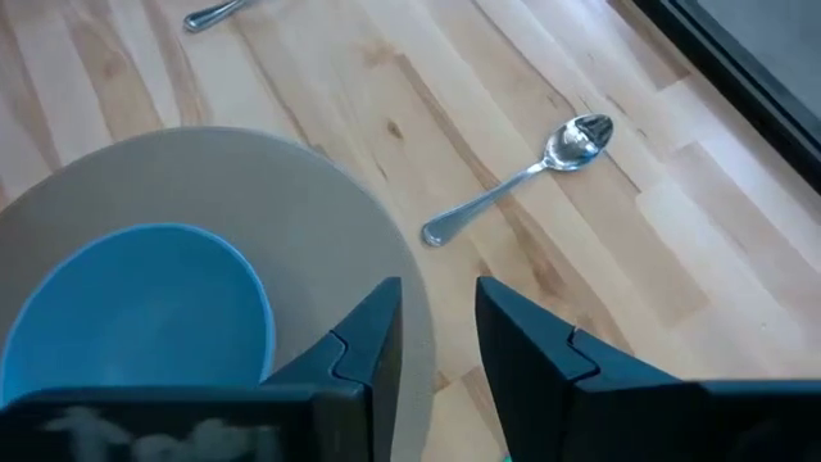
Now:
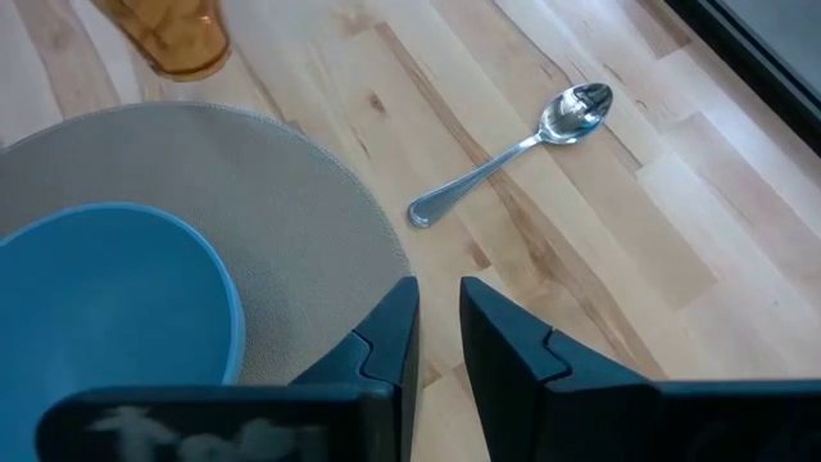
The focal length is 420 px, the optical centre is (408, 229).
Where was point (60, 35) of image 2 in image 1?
[110, 64]
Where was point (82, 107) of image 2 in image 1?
[128, 130]
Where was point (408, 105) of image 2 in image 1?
[423, 132]
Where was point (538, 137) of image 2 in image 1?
[543, 164]
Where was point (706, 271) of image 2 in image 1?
[699, 292]
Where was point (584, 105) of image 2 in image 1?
[585, 137]
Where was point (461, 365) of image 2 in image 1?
[472, 371]
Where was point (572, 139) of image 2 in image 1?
[574, 166]
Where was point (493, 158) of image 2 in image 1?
[501, 183]
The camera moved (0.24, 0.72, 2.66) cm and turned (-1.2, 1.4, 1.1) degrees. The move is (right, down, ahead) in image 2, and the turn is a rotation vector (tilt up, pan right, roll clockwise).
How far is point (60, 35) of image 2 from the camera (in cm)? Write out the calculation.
Same point in image 1: (110, 64)
Lens distortion: small
Without the rotation = (110, 64) rotated by (1.2, -1.4, -1.1) degrees = (88, 57)
Parallax in x = 88 - 60 = 28 px
Pixels from centre = 88 - 408 = -320 px
Depth = (focal length * move right - pixels from centre * move ahead) / parallax = (420 * 0.24 - (-320) * 2.66) / 28 = (100.8 - (-851.2)) / 28 = 952 / 28 = 34.0 cm
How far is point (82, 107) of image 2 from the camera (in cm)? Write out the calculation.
Same point in image 1: (128, 130)
Lens distortion: small
Without the rotation = (128, 130) rotated by (1.2, -1.4, -1.1) degrees = (109, 125)
Parallax in x = 109 - 82 = 27 px
Pixels from centre = 109 - 408 = -299 px
Depth = (focal length * move right - pixels from centre * move ahead) / parallax = (420 * 0.24 - (-299) * 2.66) / 27 = (100.8 - (-795.34)) / 27 = 896.14 / 27 = 33.2 cm
